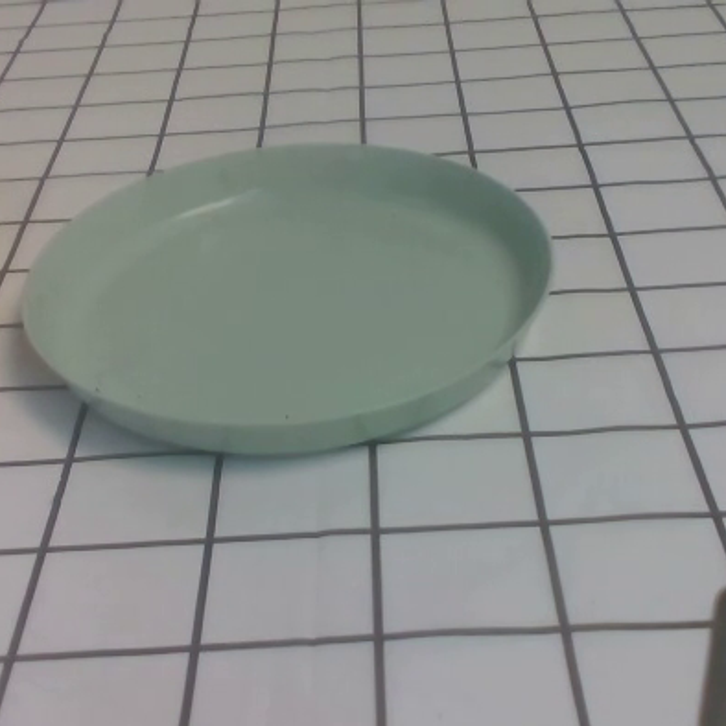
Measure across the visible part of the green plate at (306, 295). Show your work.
Physical size ≈ 18.1 cm
Edges: (24, 299), (540, 299)
Size in pixels = 540 - 24 = 516 px
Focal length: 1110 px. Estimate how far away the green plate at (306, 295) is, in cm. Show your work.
Depth = focal length · physical size / size in pixels = 1110 · 18.1 / 516 = 38.9 cm
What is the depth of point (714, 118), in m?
0.52
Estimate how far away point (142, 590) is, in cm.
30.7
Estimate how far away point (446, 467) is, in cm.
34.0
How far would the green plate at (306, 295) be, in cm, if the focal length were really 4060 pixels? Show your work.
Depth = focal length · physical size / size in pixels = 4060 · 18.1 / 516 = 142.4 cm
